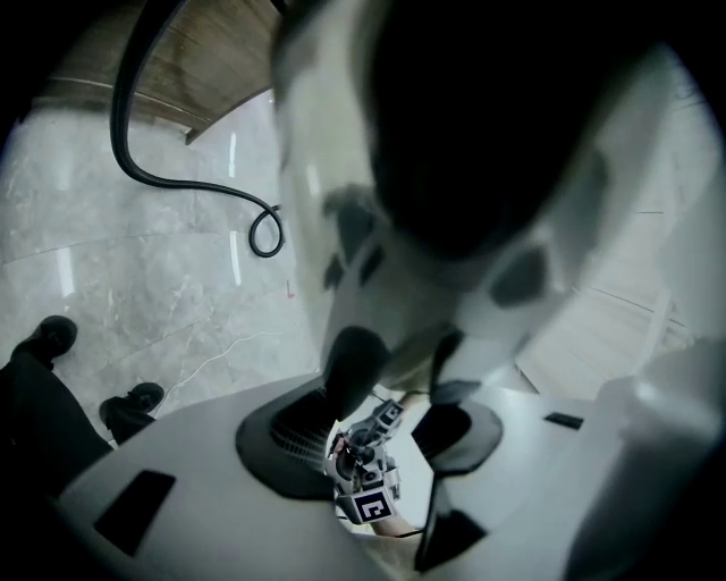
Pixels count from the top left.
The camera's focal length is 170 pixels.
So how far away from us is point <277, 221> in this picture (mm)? 1003 mm.
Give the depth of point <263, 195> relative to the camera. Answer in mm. 950 mm.
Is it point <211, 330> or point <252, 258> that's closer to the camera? Point <211, 330>.
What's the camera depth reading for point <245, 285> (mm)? 886 mm.
